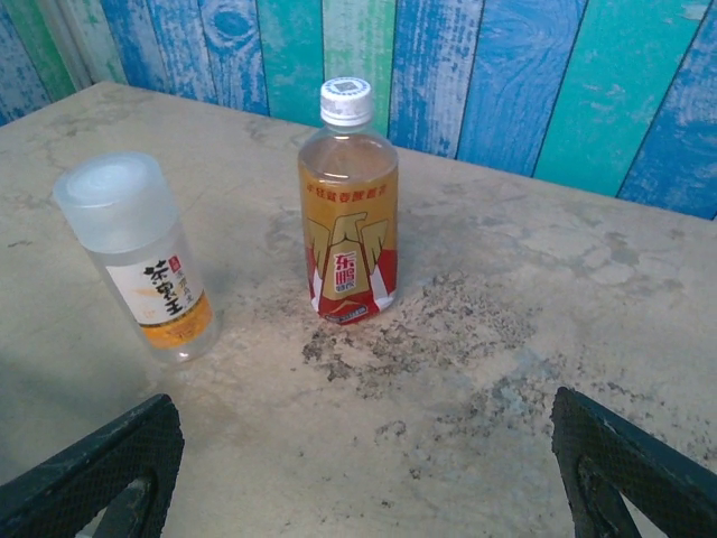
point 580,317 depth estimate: 36.4 centimeters
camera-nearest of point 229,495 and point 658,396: Point 229,495
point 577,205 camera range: 47.3 centimeters
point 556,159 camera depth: 50.3 centimeters
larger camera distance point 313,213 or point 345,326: Point 345,326
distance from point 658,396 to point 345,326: 23.5 centimeters
